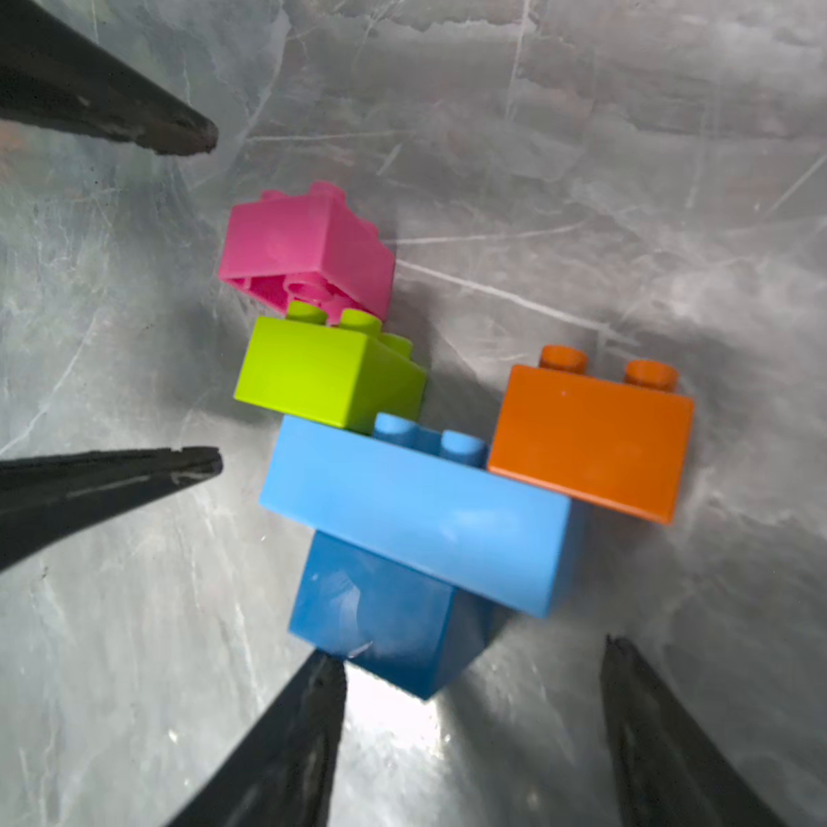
Based on the photo, the length of the lime brick near 340,374 is estimated at 0.040 meters.
The lime brick near 340,374 is approximately 0.025 meters in width.
The range from the camera to the orange brick near 588,437 is 0.073 meters.
